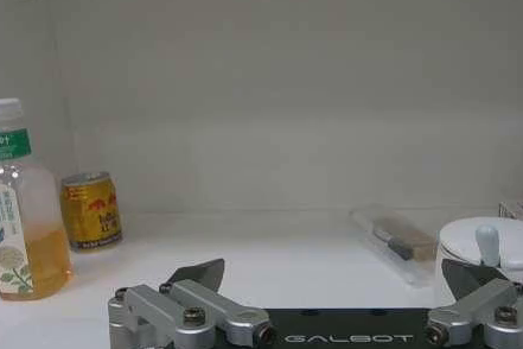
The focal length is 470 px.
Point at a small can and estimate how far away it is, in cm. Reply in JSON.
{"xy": [91, 211], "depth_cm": 57.5}
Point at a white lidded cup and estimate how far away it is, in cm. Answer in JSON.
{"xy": [498, 252], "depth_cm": 29.6}
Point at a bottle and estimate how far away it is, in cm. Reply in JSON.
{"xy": [13, 202], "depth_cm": 44.9}
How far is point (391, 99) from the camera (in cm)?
63.9
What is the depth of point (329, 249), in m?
0.562
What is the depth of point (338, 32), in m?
0.626
